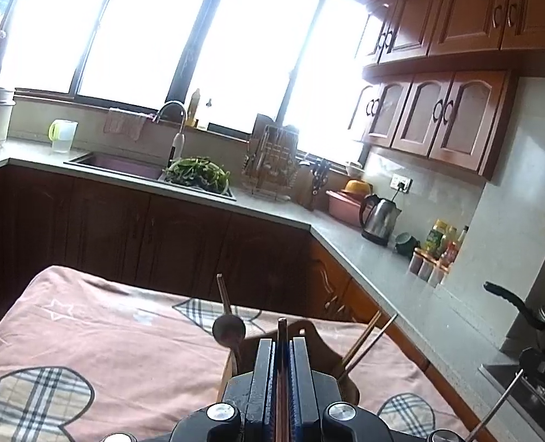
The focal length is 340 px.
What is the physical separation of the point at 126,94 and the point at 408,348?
6.651ft

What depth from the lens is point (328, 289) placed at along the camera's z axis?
1244mm

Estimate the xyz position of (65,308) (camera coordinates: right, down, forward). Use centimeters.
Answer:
(-36.5, 14.2, 49.6)

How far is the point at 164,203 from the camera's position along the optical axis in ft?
4.49

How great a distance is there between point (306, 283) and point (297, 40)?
1.60 m

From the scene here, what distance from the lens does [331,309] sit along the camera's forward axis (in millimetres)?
1187

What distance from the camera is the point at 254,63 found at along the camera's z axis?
2008mm

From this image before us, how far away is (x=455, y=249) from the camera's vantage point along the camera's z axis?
1267 mm

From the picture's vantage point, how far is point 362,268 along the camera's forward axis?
3.721 ft

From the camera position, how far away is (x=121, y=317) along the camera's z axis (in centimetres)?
53.4

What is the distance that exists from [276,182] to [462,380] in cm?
144.0

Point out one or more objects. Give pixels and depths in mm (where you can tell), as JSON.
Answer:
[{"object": "ladle", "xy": [229, 327], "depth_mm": 333}, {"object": "bright windows", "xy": [164, 25]}, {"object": "pink tablecloth", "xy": [120, 357], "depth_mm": 441}]

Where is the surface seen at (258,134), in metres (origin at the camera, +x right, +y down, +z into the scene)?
(-0.075, -0.468, 1.781)

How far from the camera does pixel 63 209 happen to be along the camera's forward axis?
126.1 centimetres

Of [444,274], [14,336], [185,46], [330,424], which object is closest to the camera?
[330,424]

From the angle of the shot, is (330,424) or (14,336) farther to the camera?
(14,336)

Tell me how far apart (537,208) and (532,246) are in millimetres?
120

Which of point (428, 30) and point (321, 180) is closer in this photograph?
point (428, 30)
